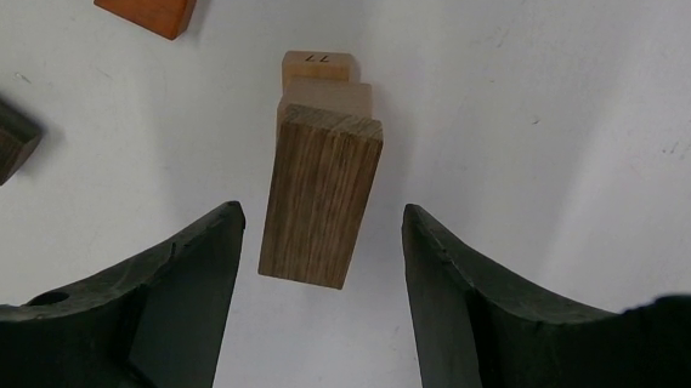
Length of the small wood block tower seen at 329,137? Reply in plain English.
Looks like 3.2 inches.
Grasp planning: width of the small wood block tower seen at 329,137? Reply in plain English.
I'd estimate 1.2 inches.
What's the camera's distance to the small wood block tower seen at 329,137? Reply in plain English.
The camera is 5.3 inches from the small wood block tower seen at 329,137.
